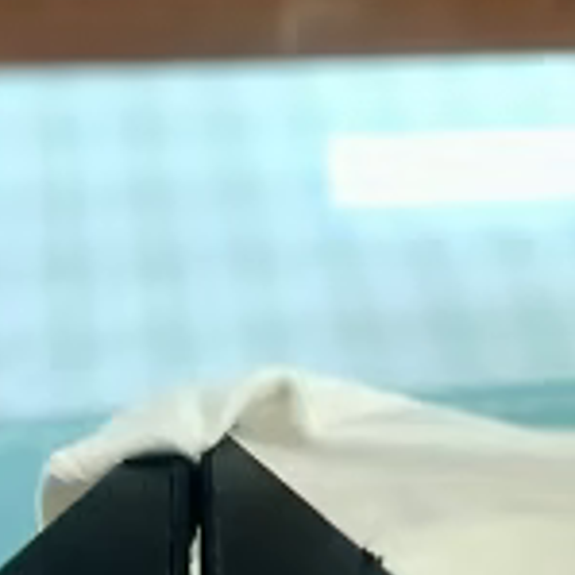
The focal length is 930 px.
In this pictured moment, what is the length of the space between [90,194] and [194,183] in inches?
3.75

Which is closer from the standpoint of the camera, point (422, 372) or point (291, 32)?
point (422, 372)

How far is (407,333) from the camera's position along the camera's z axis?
78.8cm

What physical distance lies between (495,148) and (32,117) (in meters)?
0.445

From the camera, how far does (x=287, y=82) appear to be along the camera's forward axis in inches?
36.48

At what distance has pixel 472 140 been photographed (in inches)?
36.38

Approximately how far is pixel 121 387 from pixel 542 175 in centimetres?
45.9

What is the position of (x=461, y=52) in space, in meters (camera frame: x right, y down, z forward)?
(0.178, -0.243, 0.984)

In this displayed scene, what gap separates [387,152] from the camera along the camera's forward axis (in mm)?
900

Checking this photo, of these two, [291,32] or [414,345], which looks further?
[291,32]

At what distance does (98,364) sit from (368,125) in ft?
1.209

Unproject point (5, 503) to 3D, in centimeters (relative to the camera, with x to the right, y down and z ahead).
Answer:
(-20.3, 15.6, 65.0)

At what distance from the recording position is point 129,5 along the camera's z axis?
0.953m

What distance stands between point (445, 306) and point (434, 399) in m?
0.092

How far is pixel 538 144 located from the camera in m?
0.934

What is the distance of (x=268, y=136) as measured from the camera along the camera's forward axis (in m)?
0.889

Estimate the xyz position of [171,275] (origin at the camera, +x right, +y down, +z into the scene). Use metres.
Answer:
(-0.098, -0.010, 0.785)

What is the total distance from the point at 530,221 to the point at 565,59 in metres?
0.224

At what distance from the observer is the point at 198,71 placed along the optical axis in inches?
36.09

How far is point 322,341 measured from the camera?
0.771m

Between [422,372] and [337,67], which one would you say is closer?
[422,372]
